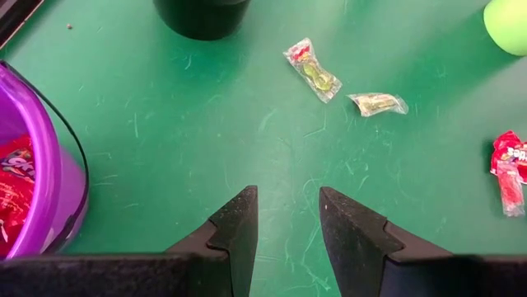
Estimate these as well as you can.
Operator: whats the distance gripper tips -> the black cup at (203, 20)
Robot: The gap is 23.9 centimetres.
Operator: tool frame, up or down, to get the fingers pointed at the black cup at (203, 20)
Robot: It's up in the gripper's frame.
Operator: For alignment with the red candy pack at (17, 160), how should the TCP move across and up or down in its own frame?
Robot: You'd move 21.5 centimetres left and 2.6 centimetres down.
